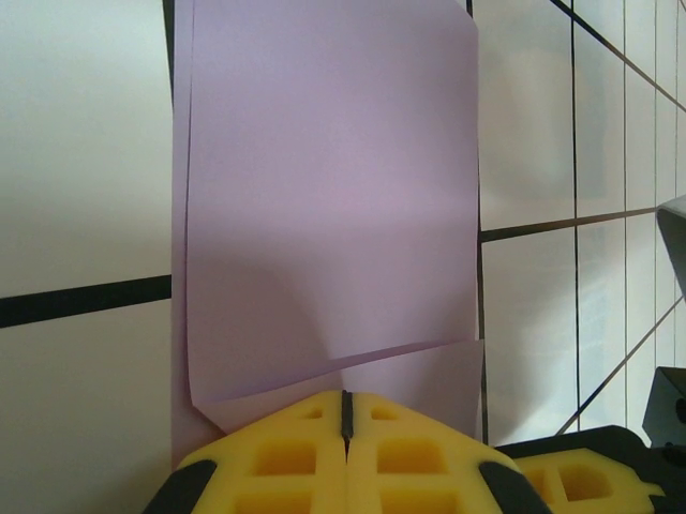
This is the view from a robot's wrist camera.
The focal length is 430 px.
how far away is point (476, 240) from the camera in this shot roughly 143 mm
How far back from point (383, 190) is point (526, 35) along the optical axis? roughly 58 mm
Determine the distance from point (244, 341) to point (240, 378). roughly 7 mm
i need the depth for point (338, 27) roughly 97 mm
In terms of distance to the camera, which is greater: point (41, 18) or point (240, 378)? point (240, 378)
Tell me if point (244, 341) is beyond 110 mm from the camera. no
